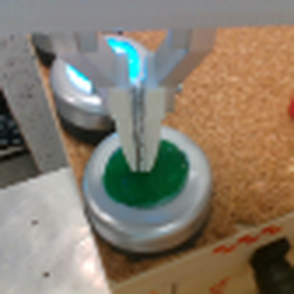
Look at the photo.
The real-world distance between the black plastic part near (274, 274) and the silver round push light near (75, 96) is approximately 7 inches.
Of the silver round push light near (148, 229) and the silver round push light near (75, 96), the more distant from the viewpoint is the silver round push light near (75, 96).
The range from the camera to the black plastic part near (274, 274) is 10 inches.
